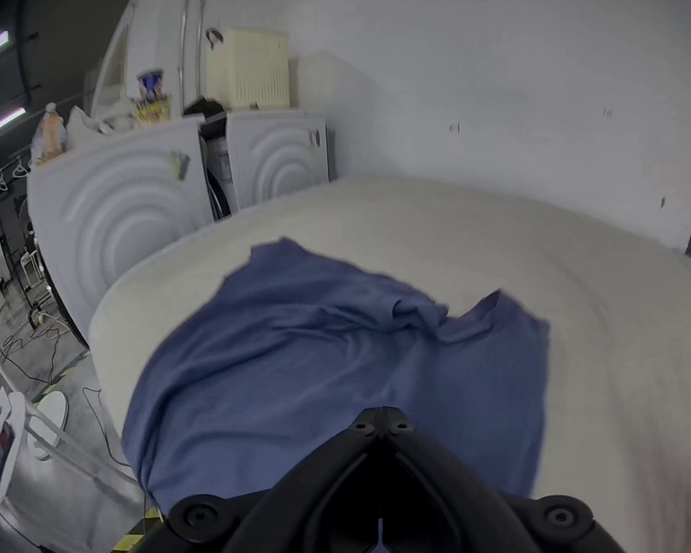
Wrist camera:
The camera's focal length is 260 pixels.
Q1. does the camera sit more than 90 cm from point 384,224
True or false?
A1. false

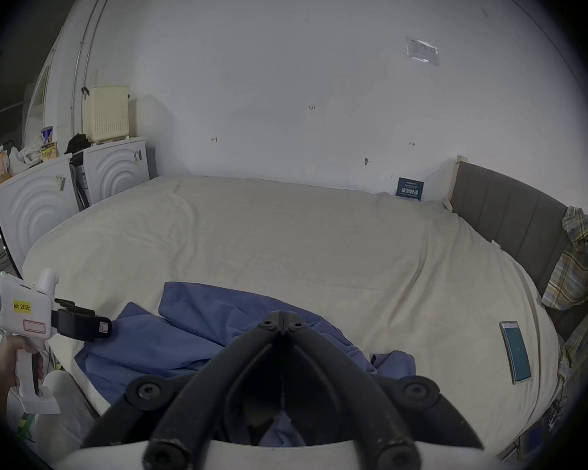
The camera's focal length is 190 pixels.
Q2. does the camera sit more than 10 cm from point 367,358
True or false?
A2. true

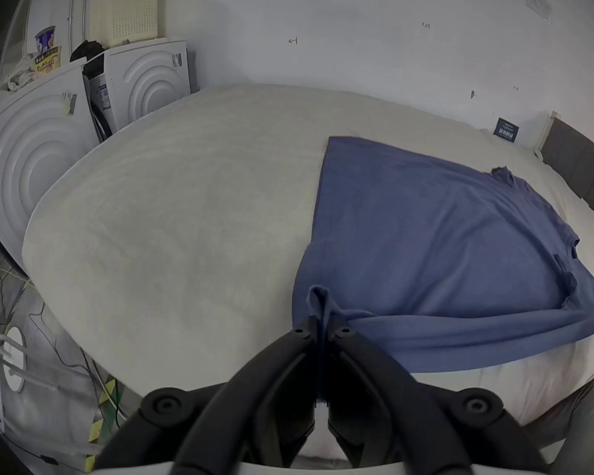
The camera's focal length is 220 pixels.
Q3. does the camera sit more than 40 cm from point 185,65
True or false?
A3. true

